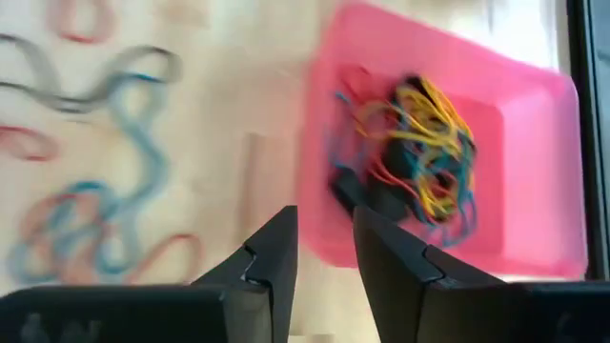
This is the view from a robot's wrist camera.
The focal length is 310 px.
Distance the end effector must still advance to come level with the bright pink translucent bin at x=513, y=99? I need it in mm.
238 millimeters along the approach axis.
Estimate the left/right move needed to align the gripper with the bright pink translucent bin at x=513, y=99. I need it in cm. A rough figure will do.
For the bright pink translucent bin at x=513, y=99: 21 centimeters right.
